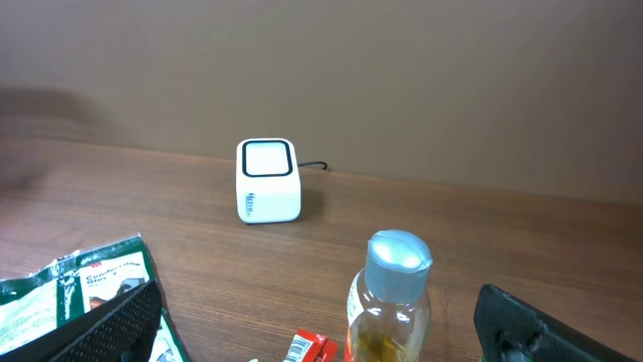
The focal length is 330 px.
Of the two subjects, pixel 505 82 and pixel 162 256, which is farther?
pixel 505 82

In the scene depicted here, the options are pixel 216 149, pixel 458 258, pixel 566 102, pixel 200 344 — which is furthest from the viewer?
pixel 216 149

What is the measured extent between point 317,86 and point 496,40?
292 mm

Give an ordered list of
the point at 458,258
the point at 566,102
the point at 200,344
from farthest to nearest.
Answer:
the point at 566,102 → the point at 458,258 → the point at 200,344

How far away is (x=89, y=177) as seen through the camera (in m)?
0.58

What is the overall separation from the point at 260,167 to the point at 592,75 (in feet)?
1.71

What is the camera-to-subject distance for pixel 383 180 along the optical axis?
612mm

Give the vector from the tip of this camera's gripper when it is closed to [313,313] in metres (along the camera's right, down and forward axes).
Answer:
(-0.004, 0.098, 0.231)

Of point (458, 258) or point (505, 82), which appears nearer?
point (458, 258)

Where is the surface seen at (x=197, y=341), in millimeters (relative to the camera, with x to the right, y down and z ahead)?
(-109, 145, 291)

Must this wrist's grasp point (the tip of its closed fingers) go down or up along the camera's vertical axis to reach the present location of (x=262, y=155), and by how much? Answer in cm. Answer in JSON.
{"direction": "up", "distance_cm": 7.2}

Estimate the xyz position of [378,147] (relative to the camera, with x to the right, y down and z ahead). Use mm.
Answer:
(112, -61, 610)

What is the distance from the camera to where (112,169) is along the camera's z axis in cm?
61.4

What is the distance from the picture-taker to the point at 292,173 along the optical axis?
0.47 m

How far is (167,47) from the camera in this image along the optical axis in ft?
1.98

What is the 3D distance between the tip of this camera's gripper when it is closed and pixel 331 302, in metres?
0.26

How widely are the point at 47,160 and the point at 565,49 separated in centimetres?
93.0

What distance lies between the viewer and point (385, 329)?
18.8 cm

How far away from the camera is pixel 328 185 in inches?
23.07

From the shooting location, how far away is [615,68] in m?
0.48

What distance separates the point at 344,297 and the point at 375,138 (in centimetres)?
33.5

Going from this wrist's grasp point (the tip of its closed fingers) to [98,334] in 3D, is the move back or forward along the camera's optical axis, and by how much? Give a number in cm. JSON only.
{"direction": "back", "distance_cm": 2.6}

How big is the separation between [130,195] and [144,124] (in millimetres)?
226

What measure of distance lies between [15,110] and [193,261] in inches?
27.46

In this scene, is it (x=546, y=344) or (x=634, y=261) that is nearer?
(x=546, y=344)

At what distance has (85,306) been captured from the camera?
0.30m

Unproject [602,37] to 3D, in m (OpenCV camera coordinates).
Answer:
(0.412, -0.206, 0.469)
